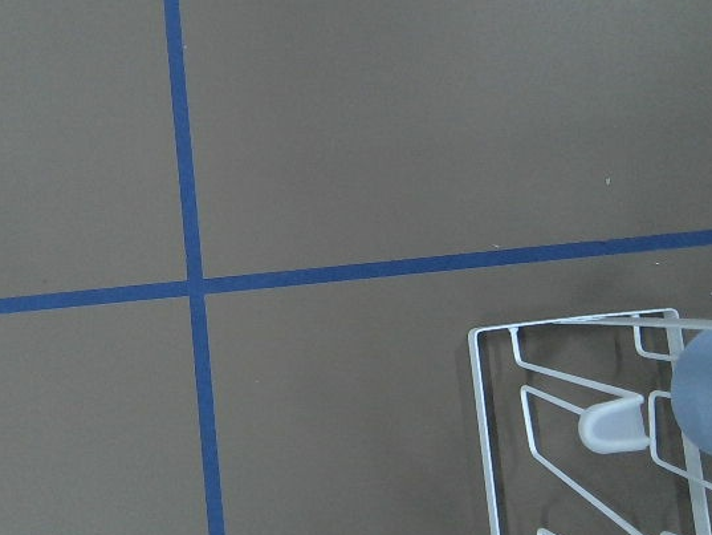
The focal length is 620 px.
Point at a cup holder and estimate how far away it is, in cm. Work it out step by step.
Position in the image: (594, 429)
Endpoints: (578, 430), (643, 421)
Size in the image = √((643 − 578)² + (430 − 421)²) = 66 px
Actual size ≈ 2.6 cm
Distance from the camera = focal length × actual size / size in the image = 620 × 2.6 / 66 = 24.4 cm
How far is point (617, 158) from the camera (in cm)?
40.8
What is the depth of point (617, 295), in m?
0.40
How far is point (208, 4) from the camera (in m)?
0.41
